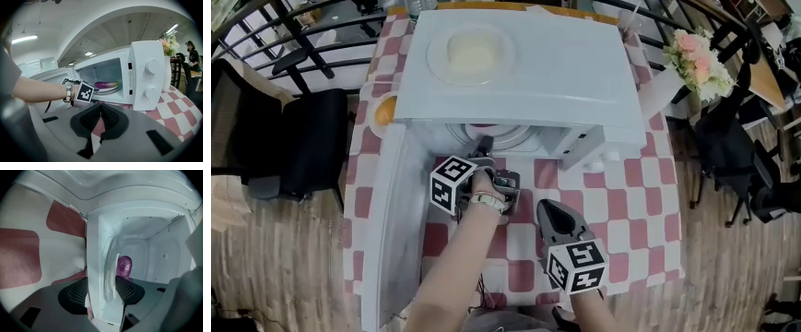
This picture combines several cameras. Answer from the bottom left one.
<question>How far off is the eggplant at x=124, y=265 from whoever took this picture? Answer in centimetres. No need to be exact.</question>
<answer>12 centimetres.</answer>
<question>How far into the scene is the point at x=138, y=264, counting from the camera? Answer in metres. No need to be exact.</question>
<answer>0.26 metres.</answer>
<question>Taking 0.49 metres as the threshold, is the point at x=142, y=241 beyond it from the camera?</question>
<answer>No.</answer>
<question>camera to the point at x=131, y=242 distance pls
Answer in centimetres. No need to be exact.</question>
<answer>28 centimetres.</answer>
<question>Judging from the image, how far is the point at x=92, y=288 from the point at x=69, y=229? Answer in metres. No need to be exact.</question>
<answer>0.13 metres.</answer>
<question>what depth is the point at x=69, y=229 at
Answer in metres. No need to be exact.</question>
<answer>0.08 metres.</answer>
